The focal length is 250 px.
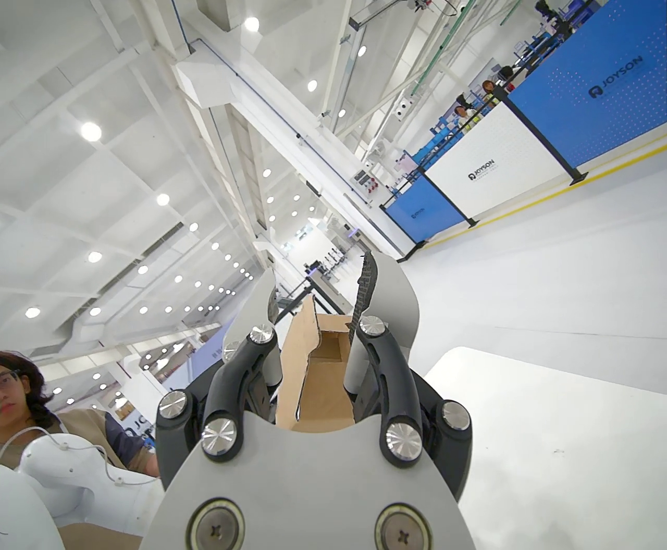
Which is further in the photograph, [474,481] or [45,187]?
[45,187]

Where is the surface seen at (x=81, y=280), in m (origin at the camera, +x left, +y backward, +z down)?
(3.705, -3.760, 0.198)

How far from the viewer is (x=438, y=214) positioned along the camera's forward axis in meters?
3.770

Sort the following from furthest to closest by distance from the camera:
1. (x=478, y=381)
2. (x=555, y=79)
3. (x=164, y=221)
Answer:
(x=164, y=221)
(x=555, y=79)
(x=478, y=381)

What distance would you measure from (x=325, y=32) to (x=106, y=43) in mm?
3118

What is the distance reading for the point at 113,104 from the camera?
2669 mm

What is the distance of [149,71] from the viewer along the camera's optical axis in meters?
2.737

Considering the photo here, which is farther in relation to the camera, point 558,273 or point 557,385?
point 558,273

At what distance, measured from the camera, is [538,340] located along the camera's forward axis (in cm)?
130.2

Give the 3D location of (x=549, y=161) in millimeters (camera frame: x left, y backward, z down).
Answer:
(-2214, -2226, -1027)

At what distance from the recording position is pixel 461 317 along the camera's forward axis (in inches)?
80.55

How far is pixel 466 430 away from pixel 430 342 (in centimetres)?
235.4

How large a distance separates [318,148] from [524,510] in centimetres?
374.2

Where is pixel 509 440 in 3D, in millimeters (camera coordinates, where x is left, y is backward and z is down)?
(-320, -391, 292)

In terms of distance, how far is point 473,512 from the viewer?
0.347 meters

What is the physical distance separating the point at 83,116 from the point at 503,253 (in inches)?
178.19

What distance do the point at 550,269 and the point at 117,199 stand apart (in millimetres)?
4914

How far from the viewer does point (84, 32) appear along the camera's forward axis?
201.8 cm

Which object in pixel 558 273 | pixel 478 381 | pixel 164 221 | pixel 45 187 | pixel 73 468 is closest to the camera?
pixel 73 468

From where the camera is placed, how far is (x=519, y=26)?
350.1cm

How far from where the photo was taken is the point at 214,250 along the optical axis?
6125 mm

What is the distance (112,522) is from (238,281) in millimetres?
6563

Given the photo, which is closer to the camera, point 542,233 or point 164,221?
point 542,233
